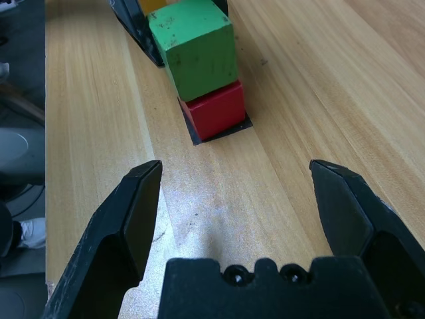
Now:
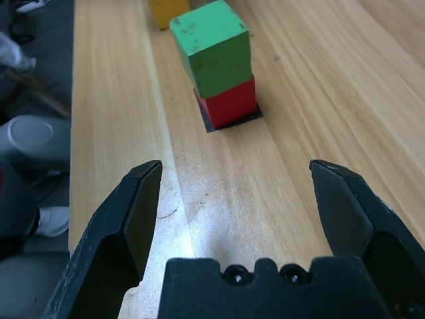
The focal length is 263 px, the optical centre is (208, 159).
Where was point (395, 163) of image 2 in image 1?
[393, 172]
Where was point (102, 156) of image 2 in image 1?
[80, 175]
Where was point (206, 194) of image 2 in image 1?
[196, 214]
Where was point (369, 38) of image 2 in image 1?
[358, 39]
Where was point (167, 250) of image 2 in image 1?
[155, 279]
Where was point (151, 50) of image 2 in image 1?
[129, 56]
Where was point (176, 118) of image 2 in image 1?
[159, 130]
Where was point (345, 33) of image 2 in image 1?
[333, 34]
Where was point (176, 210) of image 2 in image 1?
[164, 233]
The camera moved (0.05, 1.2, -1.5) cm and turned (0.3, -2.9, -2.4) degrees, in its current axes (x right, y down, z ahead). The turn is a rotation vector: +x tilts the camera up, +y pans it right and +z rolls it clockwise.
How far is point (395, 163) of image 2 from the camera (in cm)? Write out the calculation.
In image 1: (393, 172)
Lens distortion: small
Without the rotation = (393, 172) rotated by (-0.3, 2.9, 2.4) degrees = (413, 182)
Shift in y = 182 − 163 = 19 px
Pixels from centre = 182 − 159 = 23 px
Depth = (focal length × move down − pixels from centre × move ahead) / shift = (263 × 1.2 − 23 × (-1.5)) / 19 = (315.6 − (-34.5)) / 19 = 350.1 / 19 = 18.4 cm
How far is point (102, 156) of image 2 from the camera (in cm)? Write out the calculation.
In image 1: (80, 175)
Lens distortion: small
Without the rotation = (80, 175) rotated by (-0.3, 2.9, 2.4) degrees = (95, 171)
Shift in y = 171 − 156 = 15 px
Pixels from centre = 171 − 159 = 12 px
Depth = (focal length × move down − pixels from centre × move ahead) / shift = (263 × 1.2 − 12 × (-1.5)) / 15 = (315.6 − (-18)) / 15 = 333.6 / 15 = 22.2 cm
